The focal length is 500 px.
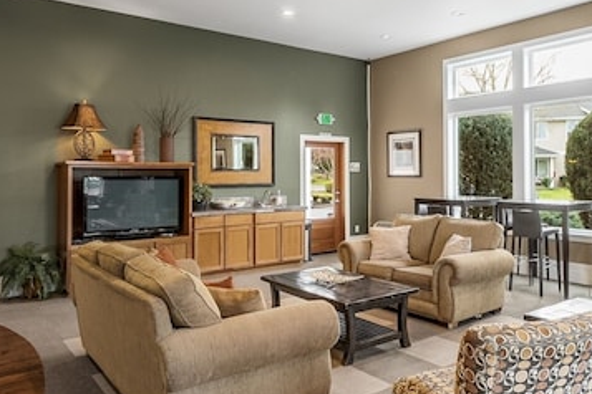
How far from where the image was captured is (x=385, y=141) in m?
8.87

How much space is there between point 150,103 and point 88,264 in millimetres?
3899

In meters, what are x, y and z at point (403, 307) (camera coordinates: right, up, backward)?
(0.87, -0.87, -3.99)

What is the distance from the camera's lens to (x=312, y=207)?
8.67 meters

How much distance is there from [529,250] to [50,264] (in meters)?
5.85

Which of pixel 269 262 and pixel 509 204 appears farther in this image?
pixel 269 262

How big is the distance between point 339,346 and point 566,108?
464 centimetres

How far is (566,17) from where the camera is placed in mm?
6026

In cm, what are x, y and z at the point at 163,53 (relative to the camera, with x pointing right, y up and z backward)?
(-182, 202, -716)

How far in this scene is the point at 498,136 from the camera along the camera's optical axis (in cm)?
717

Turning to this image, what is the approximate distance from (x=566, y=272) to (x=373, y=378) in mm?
3106

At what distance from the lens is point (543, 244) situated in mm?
5870

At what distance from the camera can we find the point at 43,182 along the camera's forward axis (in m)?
6.46

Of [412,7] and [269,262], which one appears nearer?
[412,7]

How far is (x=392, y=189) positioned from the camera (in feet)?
28.9

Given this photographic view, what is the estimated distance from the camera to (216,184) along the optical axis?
7.65 meters

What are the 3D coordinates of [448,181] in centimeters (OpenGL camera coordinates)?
(245, 26, -779)

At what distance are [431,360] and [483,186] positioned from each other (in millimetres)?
4354

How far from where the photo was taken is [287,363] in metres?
2.83

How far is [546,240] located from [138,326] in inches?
216
